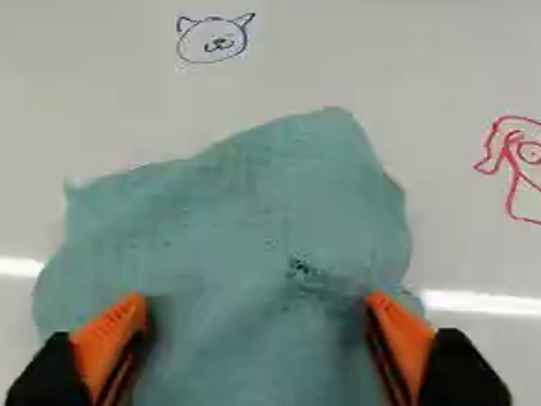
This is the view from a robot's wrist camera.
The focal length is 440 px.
Work out which of the small blue animal drawing @ column 211, row 38 and the surface at column 13, row 250 is closer to the camera. Answer: That would be the surface at column 13, row 250.
Is it the surface at column 0, row 112 or the surface at column 285, row 41 that's farther from the camera? Answer: It would be the surface at column 285, row 41.
What's the distance from my viewpoint to the surface at column 214, row 17? Answer: Estimated at 37.7 cm.
Verify: the surface at column 162, row 287 has smaller depth from the camera than the surface at column 471, row 38. Answer: yes
depth of the surface at column 188, row 6 Answer: About 38.7 cm.
